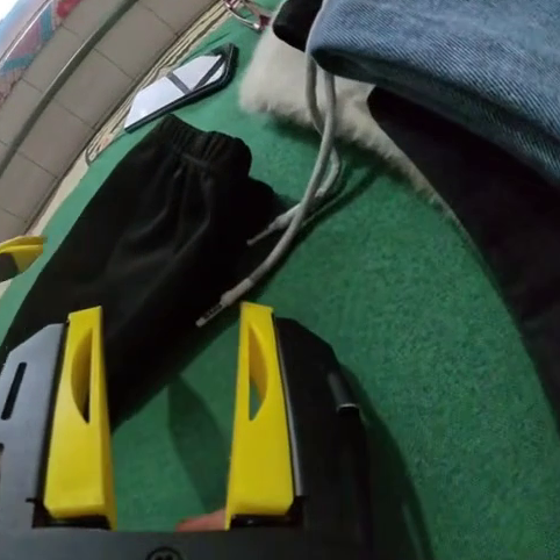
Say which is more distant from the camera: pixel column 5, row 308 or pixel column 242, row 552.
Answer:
Pixel column 5, row 308.
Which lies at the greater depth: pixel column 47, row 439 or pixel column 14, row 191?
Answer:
Pixel column 14, row 191.
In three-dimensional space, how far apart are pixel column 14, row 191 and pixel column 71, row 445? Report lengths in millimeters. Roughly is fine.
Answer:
Roughly 1376mm.
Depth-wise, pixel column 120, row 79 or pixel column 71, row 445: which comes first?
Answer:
Pixel column 71, row 445.
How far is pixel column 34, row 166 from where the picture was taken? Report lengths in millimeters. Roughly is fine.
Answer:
Roughly 956mm.
